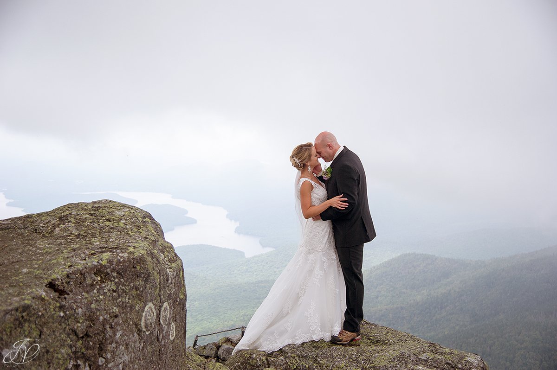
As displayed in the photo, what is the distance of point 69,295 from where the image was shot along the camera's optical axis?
9.40 ft

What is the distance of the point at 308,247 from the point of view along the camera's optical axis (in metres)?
7.43

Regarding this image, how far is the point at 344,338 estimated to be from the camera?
6699 mm

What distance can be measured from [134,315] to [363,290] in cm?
484

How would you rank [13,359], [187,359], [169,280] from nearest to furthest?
[13,359] → [169,280] → [187,359]

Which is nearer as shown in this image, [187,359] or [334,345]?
[187,359]

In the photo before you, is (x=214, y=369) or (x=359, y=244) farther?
(x=359, y=244)

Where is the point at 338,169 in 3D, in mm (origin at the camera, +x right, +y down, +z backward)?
(1183, -318, -6629)

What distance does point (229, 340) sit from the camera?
29.1 ft

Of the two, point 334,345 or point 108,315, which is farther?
point 334,345

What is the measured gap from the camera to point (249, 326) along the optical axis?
286 inches

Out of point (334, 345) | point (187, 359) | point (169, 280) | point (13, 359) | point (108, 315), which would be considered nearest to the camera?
point (13, 359)

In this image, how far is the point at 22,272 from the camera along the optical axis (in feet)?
9.61

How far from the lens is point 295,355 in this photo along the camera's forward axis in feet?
20.5

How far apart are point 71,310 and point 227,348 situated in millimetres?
6133

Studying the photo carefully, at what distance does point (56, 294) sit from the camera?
9.19ft

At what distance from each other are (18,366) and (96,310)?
0.64 meters

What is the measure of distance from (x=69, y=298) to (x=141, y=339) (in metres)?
0.83

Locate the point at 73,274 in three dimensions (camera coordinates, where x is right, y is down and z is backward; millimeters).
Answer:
(-1840, 800, -2994)

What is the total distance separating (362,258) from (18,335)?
562 centimetres

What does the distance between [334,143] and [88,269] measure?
5205 mm

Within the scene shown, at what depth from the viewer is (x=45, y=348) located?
2.58 metres

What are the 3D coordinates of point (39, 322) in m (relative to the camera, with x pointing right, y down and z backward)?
(-1.85, 1.07, -2.59)
